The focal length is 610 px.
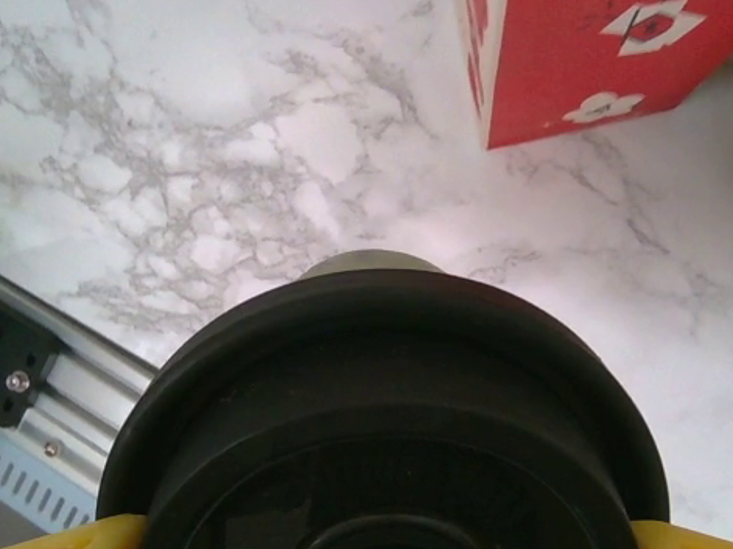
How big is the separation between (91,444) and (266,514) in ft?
1.244

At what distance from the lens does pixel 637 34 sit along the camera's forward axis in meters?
0.232

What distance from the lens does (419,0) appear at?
1.240 feet

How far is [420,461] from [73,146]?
413 mm

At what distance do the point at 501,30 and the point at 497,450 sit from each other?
0.176 metres

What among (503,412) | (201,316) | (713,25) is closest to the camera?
(503,412)

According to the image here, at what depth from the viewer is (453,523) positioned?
7.3 cm

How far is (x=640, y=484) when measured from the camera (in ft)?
0.286

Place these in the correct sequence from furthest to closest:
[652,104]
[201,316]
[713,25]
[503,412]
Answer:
[201,316] > [652,104] > [713,25] > [503,412]

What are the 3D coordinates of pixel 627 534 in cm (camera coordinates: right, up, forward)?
(3.3, -3.3, 7.4)

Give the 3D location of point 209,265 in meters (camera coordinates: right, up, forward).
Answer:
(-0.100, 0.005, 0.393)

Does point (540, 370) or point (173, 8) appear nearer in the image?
point (540, 370)

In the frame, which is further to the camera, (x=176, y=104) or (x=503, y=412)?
(x=176, y=104)

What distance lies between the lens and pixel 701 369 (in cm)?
33.4

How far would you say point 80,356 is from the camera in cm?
40.9

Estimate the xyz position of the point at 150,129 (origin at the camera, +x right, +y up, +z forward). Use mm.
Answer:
(-140, 93, 407)

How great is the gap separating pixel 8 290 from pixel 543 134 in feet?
1.187

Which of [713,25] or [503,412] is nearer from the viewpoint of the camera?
[503,412]

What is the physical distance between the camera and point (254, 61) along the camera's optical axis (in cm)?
39.6

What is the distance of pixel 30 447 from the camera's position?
41.0 centimetres

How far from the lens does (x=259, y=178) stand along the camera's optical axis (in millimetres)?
390

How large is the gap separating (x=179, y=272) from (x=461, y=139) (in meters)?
0.195
